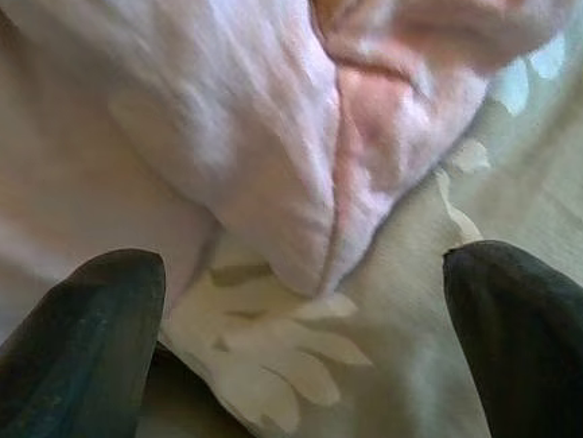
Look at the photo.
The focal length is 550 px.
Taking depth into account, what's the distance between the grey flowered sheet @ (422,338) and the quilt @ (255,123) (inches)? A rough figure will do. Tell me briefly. Looks like 3 inches.
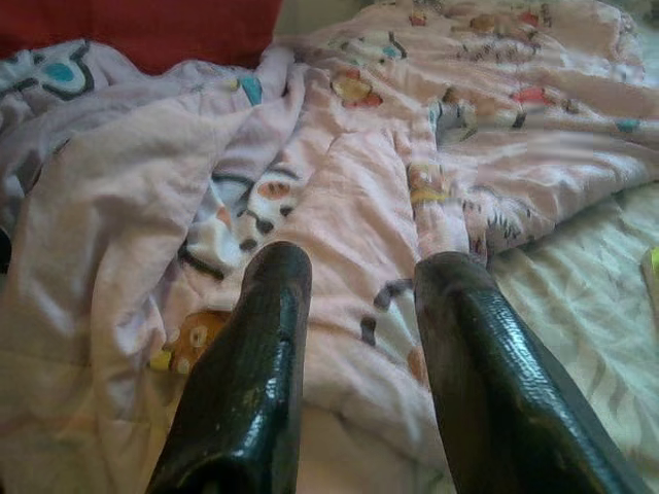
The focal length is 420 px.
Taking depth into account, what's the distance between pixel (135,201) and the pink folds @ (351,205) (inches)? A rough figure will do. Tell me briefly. Looks like 6 inches.
